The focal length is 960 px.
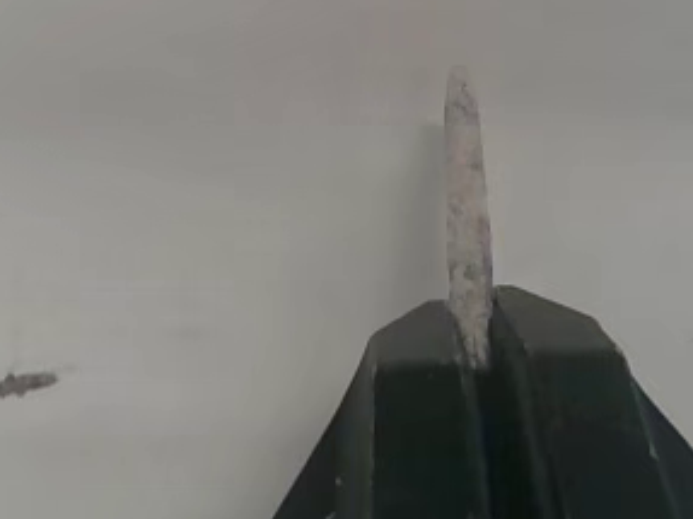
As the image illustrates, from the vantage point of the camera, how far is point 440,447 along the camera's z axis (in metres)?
0.066

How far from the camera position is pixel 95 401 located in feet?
0.356

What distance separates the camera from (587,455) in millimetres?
65

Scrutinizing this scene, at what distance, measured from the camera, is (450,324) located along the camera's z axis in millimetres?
83

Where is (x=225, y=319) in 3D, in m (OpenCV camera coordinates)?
(-0.014, 0.007, 0.113)

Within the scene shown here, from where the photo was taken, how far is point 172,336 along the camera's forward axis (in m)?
0.112

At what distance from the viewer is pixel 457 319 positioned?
8.5cm

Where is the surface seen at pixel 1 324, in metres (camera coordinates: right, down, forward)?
(-0.041, 0.008, 0.114)

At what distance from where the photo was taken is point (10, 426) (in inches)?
4.22

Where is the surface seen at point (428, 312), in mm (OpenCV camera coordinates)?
(8, 5, 87)

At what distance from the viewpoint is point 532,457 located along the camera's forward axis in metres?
0.066

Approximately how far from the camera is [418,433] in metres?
0.067
